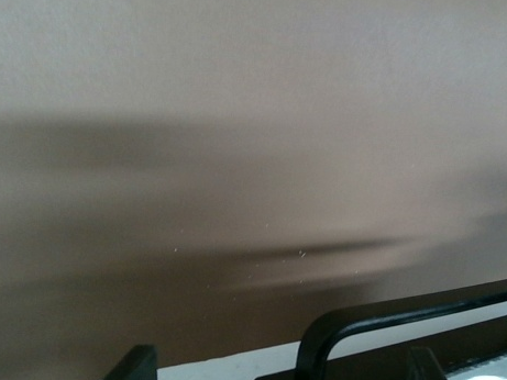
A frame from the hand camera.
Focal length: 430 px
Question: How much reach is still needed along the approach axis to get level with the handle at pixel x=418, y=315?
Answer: 4.0 cm.

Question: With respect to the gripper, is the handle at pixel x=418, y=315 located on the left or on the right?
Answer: Right.

